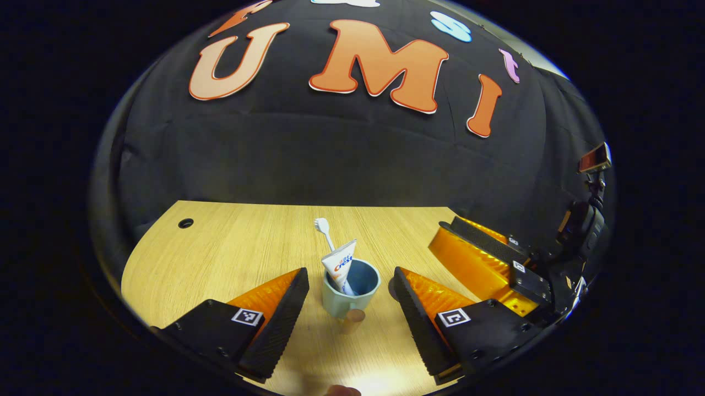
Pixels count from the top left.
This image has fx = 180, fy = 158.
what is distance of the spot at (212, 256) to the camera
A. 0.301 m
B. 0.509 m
A.
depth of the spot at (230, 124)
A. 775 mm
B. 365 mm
B.
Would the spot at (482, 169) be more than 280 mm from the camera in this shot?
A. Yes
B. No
A.
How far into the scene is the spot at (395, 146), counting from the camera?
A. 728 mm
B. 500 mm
B.
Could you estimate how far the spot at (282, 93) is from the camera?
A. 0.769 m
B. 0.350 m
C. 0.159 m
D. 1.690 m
B.
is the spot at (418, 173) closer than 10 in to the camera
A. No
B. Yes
A.
